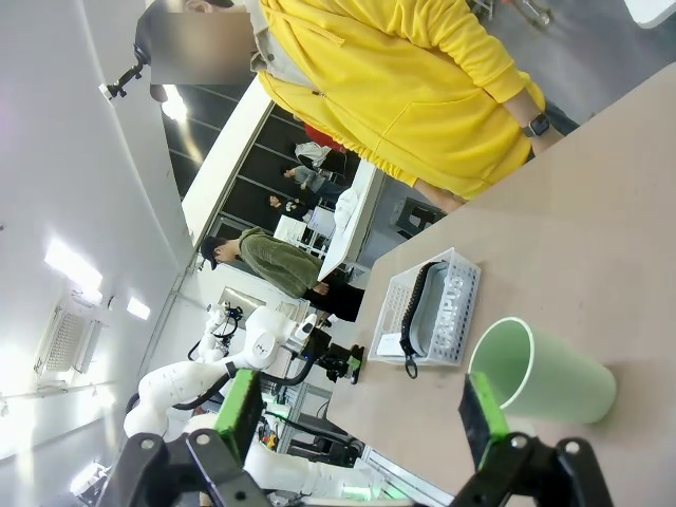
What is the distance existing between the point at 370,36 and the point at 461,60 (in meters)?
0.17

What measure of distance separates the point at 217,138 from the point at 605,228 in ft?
19.84

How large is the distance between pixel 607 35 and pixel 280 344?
236.0cm

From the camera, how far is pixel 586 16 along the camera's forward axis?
5.728 feet

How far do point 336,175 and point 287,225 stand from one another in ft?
3.36

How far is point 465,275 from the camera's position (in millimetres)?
671

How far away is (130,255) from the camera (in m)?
3.34

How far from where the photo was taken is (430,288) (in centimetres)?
69.1

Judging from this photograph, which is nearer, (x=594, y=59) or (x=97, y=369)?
(x=594, y=59)

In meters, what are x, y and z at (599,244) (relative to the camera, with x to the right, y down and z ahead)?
(0.339, -0.022, 0.418)

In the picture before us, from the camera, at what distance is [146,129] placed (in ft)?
8.84

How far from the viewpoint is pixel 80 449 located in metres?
3.12

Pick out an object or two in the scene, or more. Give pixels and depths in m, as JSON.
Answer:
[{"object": "pale green cup", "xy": [544, 378], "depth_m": 0.269}, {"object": "person", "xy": [401, 86], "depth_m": 0.691}, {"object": "grey pouch", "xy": [428, 322], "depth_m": 0.661}, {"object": "basket", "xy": [454, 297], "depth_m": 0.661}]

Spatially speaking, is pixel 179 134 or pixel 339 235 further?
pixel 179 134

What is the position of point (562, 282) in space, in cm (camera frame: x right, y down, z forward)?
(30.8, 2.9, 46.6)

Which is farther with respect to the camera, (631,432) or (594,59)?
(594,59)

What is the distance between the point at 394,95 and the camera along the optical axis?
71.2 centimetres

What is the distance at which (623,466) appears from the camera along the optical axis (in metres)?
0.26
